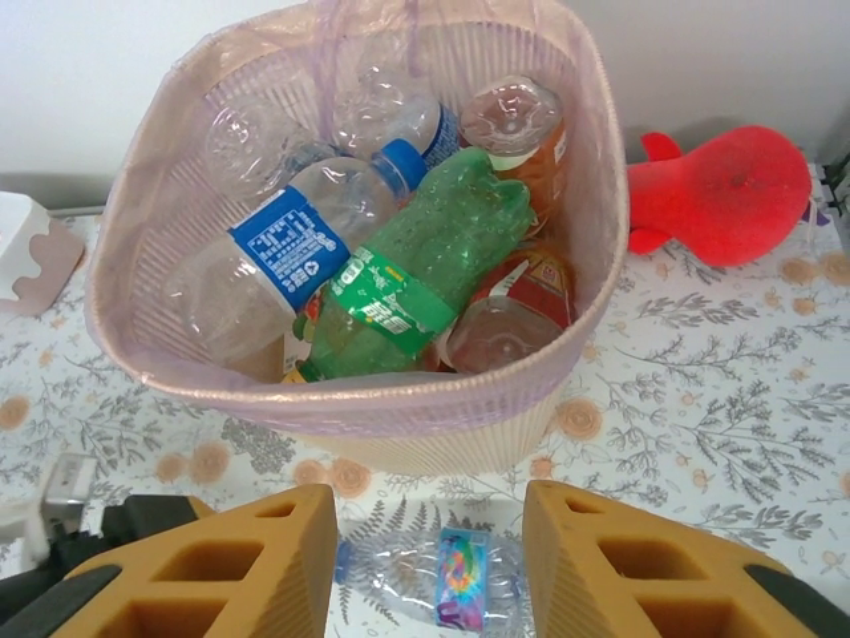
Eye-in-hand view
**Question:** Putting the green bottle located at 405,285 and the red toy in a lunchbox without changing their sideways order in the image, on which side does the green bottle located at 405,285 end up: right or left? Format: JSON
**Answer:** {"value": "left"}

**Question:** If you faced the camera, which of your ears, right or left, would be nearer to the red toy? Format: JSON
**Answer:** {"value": "left"}

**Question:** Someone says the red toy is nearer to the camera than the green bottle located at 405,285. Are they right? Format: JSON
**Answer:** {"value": "no"}

